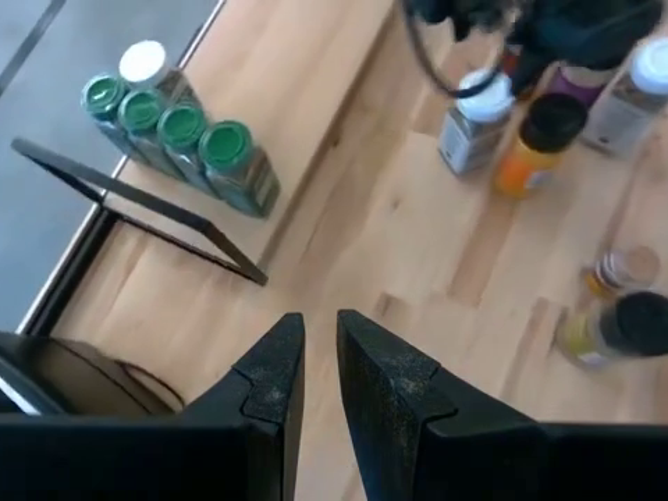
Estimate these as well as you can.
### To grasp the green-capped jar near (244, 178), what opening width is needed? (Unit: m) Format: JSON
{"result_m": 0.051}

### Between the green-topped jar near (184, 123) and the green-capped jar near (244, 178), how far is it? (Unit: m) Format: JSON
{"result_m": 0.068}

